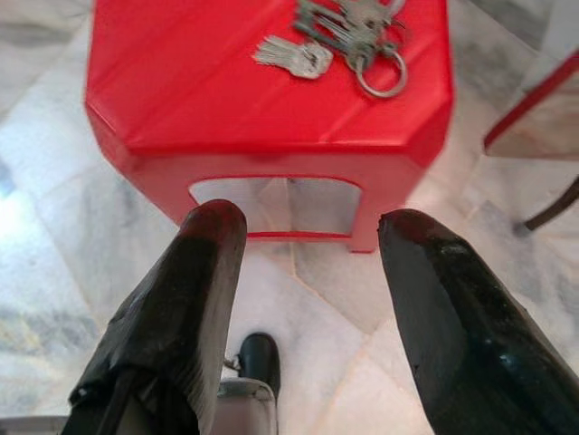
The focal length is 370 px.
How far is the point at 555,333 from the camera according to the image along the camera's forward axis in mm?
636

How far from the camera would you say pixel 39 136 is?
0.736 metres

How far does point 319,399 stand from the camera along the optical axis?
0.623 meters

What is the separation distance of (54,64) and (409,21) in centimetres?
80.9

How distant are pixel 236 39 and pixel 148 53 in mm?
66

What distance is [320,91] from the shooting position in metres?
0.247

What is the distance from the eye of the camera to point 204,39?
26.3 centimetres

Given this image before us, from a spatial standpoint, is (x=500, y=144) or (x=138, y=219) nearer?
(x=500, y=144)

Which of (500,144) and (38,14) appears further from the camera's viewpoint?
(38,14)

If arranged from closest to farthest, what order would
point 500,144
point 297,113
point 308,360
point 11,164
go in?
point 297,113 → point 500,144 → point 308,360 → point 11,164

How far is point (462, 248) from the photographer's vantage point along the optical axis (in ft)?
0.230

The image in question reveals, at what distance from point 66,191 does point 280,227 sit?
1.397 ft

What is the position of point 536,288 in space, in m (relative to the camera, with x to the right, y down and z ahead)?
(0.445, 0.131, 0.649)

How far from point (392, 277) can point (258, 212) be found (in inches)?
23.63

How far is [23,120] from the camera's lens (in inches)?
29.39

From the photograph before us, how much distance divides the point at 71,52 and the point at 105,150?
68.3 centimetres

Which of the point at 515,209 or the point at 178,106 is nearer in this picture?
the point at 178,106

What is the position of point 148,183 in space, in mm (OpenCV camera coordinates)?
(-116, -26, 304)

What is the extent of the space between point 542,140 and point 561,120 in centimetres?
4.6

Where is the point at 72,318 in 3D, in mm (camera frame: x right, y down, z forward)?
(-395, 189, 666)

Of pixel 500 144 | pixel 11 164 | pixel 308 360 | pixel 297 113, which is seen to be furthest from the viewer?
pixel 11 164

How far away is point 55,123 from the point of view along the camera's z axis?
2.429 feet

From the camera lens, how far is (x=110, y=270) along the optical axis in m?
0.678
